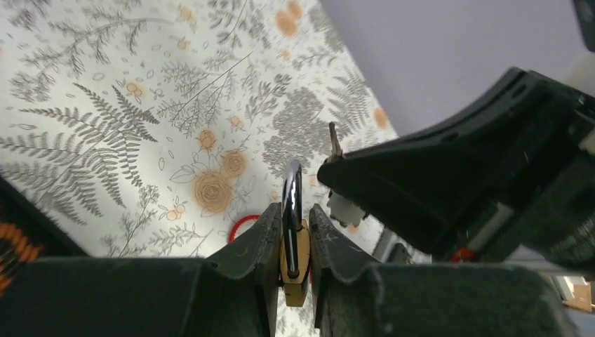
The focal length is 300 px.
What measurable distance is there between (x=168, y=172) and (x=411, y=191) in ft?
0.729

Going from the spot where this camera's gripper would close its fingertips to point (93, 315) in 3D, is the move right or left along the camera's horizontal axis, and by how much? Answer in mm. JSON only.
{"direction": "left", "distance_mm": 19}

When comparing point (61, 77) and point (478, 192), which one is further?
point (61, 77)

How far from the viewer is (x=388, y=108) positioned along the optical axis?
0.588 metres

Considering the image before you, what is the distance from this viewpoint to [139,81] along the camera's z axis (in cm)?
28.7

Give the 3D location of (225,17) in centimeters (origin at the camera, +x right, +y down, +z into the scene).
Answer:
(-9.1, -19.1, 37.3)

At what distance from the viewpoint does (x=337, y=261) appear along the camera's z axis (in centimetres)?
7.7

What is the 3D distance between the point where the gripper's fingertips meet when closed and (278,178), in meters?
0.225

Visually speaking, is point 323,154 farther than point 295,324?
Yes

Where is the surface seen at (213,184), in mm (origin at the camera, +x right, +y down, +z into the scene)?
(-89, 14, 314)

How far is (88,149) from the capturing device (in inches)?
9.77

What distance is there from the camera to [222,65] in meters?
0.354

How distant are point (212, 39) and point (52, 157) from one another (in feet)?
0.686

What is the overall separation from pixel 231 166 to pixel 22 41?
198mm

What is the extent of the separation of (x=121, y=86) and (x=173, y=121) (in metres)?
0.054

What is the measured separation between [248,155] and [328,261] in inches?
11.22

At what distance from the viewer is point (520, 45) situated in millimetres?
437

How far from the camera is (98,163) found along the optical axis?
0.822 ft

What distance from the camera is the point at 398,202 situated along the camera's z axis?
0.175m

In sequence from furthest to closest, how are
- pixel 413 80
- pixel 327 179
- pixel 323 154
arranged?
pixel 413 80 → pixel 323 154 → pixel 327 179

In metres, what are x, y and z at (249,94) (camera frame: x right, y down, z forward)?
(-0.061, -0.095, 0.372)

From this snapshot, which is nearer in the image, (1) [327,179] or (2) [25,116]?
(1) [327,179]

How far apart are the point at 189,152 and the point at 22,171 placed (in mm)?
127

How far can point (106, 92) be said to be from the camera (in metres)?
0.266

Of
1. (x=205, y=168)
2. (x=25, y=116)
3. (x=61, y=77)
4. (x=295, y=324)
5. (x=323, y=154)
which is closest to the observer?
(x=25, y=116)

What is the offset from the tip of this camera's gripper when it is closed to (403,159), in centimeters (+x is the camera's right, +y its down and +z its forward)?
(5.9, -2.5, 1.5)

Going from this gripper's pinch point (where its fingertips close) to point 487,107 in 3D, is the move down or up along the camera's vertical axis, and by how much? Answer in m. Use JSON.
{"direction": "up", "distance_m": 0.050}
